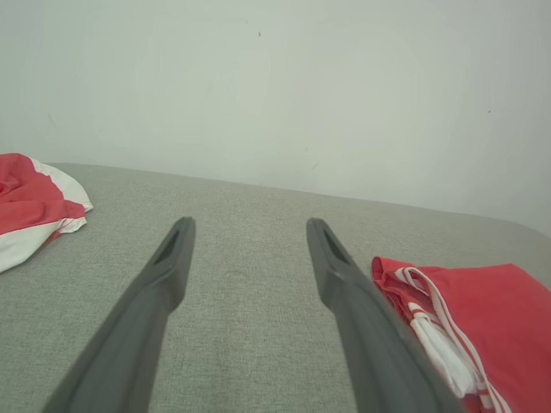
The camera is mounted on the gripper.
Q1. Point to a folded garment.
A1. 515,321

Q2. What's the z-distance of point 30,320 from the camera? Roughly is fine.
A2. About 18 centimetres

Q3. Which of point 381,131 and point 293,250 is the camera farther from?
A3. Point 381,131

